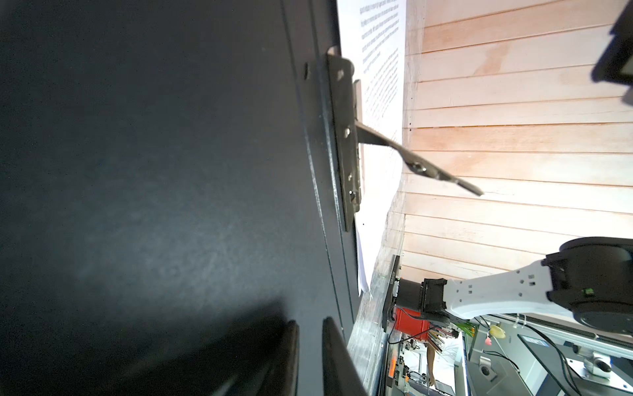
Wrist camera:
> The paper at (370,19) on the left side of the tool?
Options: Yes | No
No
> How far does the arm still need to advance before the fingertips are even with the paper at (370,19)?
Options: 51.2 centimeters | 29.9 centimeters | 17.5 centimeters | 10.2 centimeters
10.2 centimeters
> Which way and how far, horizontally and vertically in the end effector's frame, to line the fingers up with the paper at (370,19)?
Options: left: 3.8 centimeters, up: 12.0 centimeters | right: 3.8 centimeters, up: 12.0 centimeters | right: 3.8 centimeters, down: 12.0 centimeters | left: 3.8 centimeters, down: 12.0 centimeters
right: 3.8 centimeters, up: 12.0 centimeters
